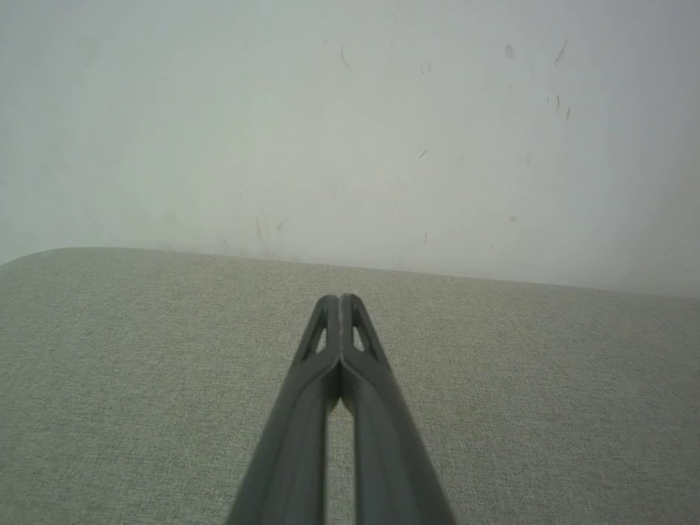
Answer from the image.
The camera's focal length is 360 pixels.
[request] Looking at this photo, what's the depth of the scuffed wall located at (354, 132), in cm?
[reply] Around 48.7 cm
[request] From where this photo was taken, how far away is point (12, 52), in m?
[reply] Around 0.453 m
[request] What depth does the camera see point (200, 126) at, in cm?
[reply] Around 49.3 cm
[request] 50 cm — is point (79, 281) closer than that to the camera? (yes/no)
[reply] Yes
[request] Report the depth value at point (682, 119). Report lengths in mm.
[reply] Around 455 mm
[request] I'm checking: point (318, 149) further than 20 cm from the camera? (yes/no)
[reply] Yes
